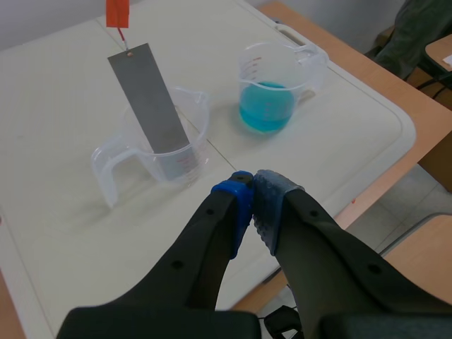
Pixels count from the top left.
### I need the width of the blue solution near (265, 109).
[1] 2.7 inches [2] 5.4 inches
1

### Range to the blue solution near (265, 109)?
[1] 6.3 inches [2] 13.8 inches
2

